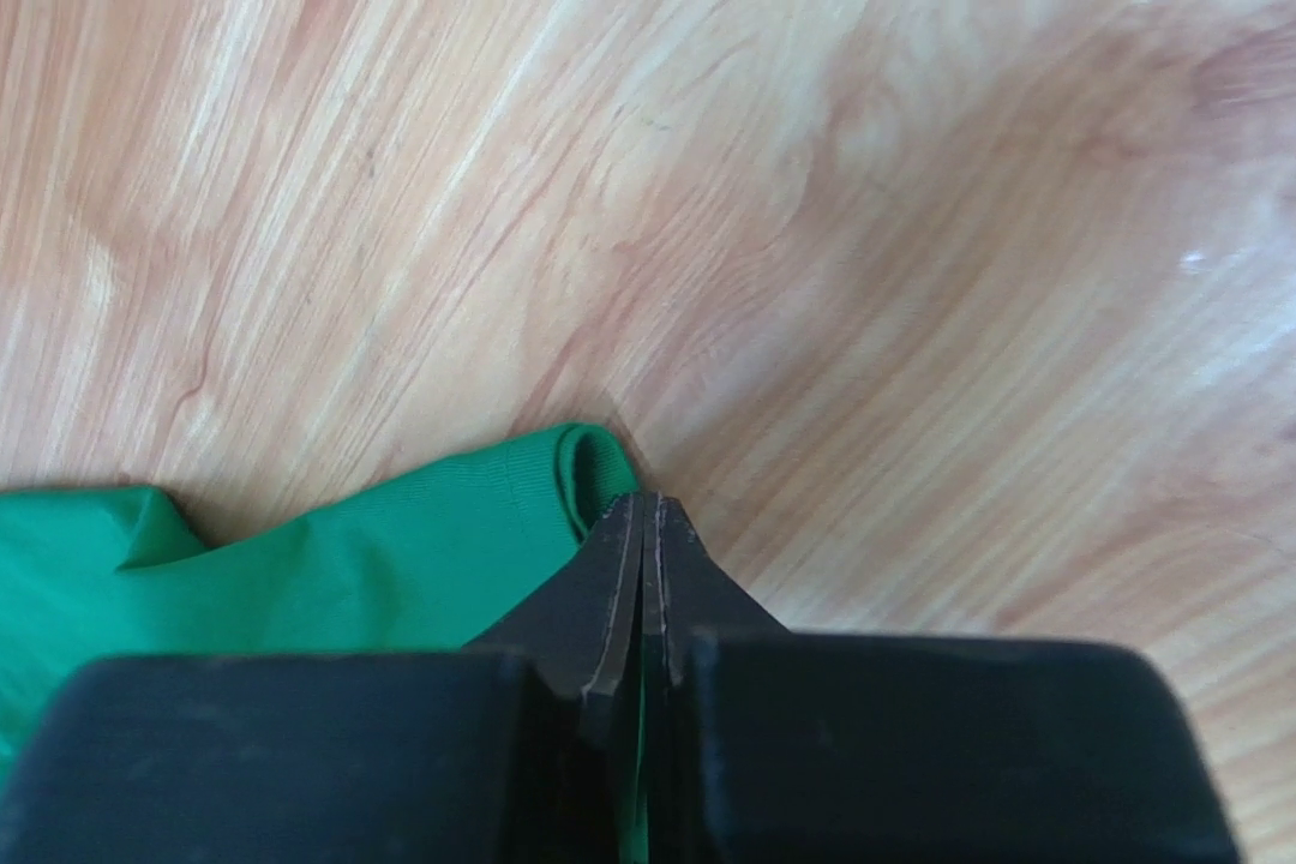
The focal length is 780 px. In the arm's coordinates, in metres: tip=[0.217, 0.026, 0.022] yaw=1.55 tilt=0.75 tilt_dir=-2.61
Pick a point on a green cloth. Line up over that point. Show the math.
Green cloth: at (42, 580)
Spot straight below the gripper: (662, 501)
Gap right in the image ≈ -0.234 m
Gap up in the image ≈ -0.062 m
Image right, in the arm's axes = (cos(yaw), sin(yaw)) = (cos(1.55), sin(1.55)) = (0.021, 1.000)
Image up, in the arm's axes = (-sin(yaw), cos(yaw)) = (-1.000, 0.021)
Move = gap right × image right + gap up × image up = -0.234 × (0.021, 1.000) + (-0.062) × (-1.000, 0.021) = (0.057, -0.235) m
New position = tip + move = (0.217, 0.026) + (0.057, -0.235) = (0.274, -0.209) m
Length of the move = √(0.057² + (-0.235)²) = 0.242 m
Lined up before the move (within 0.02 m)? 0.242 ≥ 0.02, so no
